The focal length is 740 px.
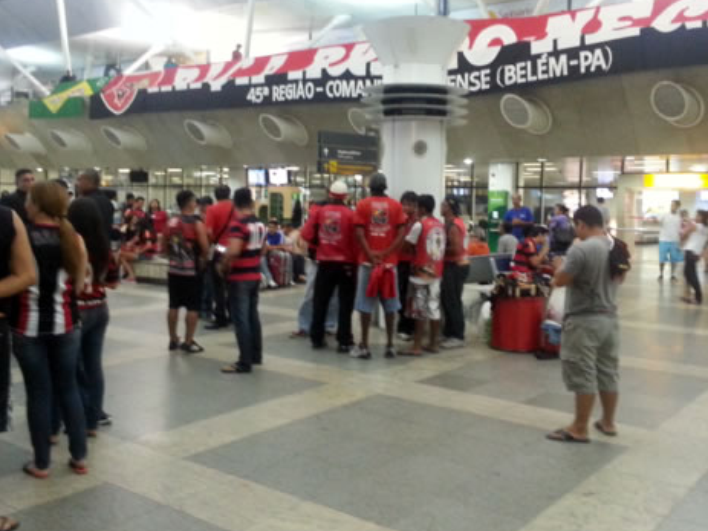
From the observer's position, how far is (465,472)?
4285 mm

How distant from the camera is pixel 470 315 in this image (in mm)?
9547

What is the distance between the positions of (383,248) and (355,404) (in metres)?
2.15

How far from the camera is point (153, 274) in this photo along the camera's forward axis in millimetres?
13472

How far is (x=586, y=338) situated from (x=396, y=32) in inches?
210

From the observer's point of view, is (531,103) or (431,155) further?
(531,103)

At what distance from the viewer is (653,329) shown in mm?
9325

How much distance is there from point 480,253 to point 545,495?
22.8 ft

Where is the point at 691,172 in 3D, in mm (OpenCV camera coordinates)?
(9738, -2687, 21406)

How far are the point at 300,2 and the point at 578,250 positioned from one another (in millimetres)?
27451

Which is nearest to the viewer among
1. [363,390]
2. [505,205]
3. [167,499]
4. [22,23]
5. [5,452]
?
[167,499]

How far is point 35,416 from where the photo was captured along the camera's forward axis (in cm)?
402

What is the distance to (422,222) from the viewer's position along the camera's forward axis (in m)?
7.52

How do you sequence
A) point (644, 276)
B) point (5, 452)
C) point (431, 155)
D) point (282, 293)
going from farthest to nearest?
point (644, 276) → point (282, 293) → point (431, 155) → point (5, 452)

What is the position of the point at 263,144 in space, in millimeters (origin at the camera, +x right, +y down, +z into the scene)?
(-3042, -4074, 25089)

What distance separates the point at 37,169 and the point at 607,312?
35692mm

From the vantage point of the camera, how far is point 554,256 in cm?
862

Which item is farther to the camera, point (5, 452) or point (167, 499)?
point (5, 452)

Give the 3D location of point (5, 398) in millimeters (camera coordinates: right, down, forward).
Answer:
(-1576, 601, 3352)

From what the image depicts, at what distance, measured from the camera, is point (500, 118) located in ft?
64.3

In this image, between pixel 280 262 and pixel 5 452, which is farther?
pixel 280 262

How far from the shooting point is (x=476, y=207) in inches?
965

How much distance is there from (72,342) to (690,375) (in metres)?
5.43
